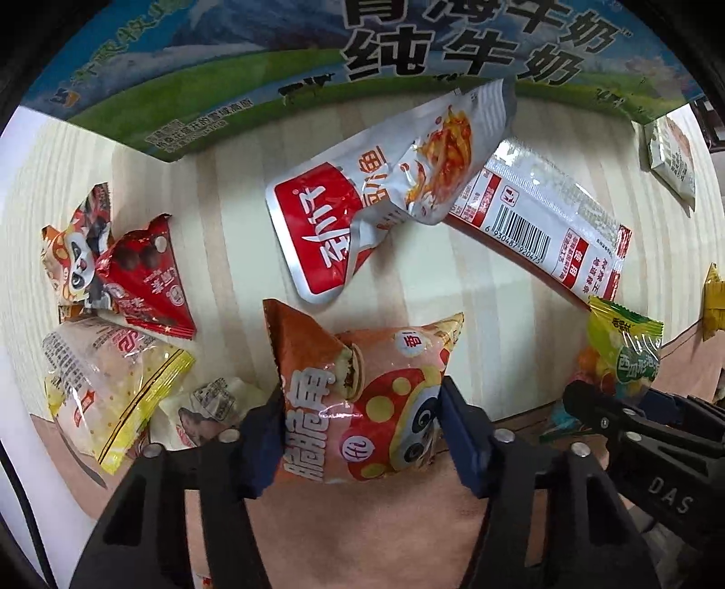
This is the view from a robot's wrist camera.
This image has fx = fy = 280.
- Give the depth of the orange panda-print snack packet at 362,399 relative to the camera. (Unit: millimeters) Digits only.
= 89
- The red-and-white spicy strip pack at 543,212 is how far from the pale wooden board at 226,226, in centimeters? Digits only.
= 17.6
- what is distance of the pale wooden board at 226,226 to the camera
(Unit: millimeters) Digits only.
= 140
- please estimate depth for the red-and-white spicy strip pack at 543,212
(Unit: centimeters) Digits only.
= 12.7
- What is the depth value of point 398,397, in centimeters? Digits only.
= 9.1
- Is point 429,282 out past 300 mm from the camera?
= no
